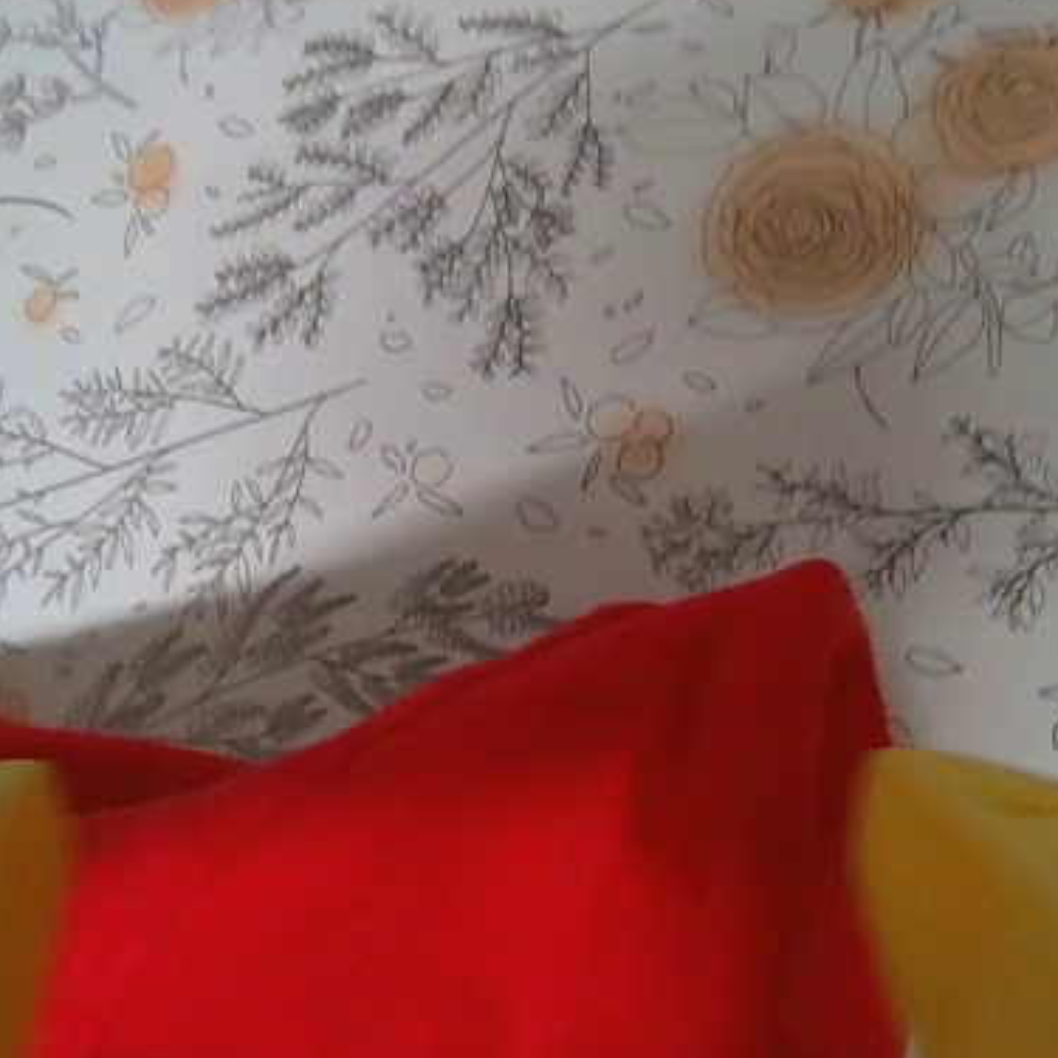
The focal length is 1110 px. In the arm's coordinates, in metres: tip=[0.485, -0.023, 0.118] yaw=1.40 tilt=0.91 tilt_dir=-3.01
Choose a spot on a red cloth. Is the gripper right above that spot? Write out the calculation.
Red cloth: at (568, 856)
Spot straight below the gripper: (587, 823)
Error right in the image ≈ -0.002 m
Error up in the image ≈ -0.003 m
Image right, in the arm's axes = (cos(yaw), sin(yaw)) = (cos(1.40), sin(1.40)) = (0.170, 0.985)
Image up, in the arm's axes = (-sin(yaw), cos(yaw)) = (-0.985, 0.170)
Move = error right × image right + error up × image up = -0.002 × (0.170, 0.985) + (-0.003) × (-0.985, 0.170) = (0.003, -0.002) m
Goal = tip + move = (0.485, -0.023) + (0.003, -0.002) = (0.488, -0.025) m
Length of the move = √(0.003² + (-0.002)²) = 0.004 m
Lined up (within 0.02 m)? 0.004 < 0.02, so yes
